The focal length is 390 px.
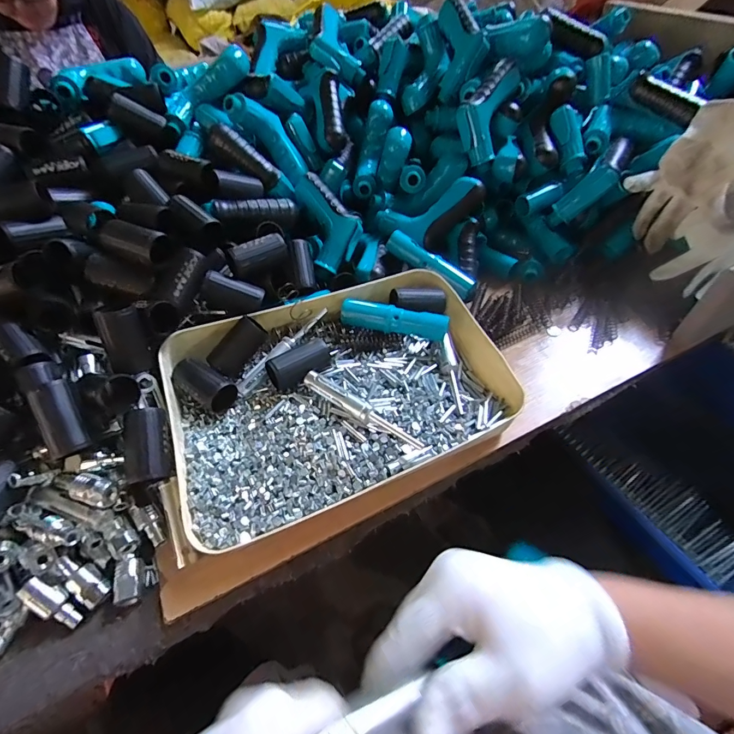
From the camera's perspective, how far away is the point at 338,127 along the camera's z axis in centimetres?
52.3

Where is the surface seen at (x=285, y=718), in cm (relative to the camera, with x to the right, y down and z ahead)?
(-3.4, 14.4, 16.2)

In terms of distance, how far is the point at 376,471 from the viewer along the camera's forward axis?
1.113 ft

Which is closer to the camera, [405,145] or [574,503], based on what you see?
[405,145]

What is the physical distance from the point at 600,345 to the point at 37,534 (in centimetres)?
58.9

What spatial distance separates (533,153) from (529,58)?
0.128 m

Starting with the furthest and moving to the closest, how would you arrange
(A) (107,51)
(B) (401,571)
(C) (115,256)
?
(A) (107,51) → (B) (401,571) → (C) (115,256)

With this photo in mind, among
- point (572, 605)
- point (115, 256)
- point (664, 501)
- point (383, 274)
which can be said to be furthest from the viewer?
point (664, 501)

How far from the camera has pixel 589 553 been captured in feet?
2.120

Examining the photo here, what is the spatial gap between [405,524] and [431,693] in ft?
2.327

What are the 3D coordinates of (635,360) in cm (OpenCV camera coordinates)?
(30.9, -0.7, 45.5)

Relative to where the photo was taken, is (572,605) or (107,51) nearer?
(572,605)

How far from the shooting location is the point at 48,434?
0.309m

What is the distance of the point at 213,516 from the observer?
1.053 ft

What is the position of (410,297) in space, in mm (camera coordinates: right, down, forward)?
(49, -79, 447)

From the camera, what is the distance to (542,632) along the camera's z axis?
7.69 inches

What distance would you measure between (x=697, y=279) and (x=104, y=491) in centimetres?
63.9

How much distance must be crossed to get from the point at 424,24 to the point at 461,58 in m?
0.090

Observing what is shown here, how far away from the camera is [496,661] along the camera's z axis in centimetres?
18.8

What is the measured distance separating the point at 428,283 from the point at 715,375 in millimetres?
501

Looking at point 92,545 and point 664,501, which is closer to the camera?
point 92,545

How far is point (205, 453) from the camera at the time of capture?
0.356m

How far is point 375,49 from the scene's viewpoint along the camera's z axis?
579 mm
